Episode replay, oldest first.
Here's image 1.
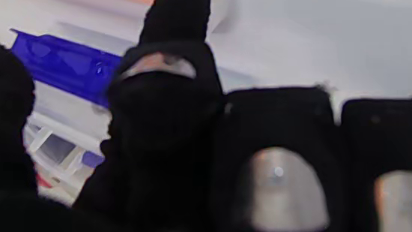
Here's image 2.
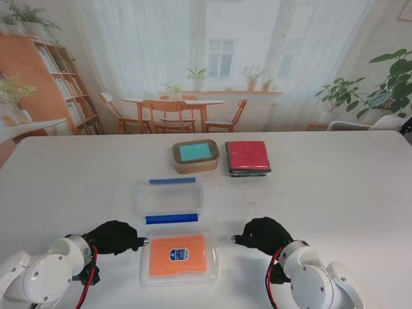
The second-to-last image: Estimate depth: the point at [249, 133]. 0.070 m.
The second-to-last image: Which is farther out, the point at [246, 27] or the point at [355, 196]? The point at [246, 27].
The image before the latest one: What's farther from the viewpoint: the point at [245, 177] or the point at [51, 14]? The point at [51, 14].
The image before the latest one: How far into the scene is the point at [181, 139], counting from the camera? 0.076 m.
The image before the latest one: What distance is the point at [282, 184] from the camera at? 0.064 m.
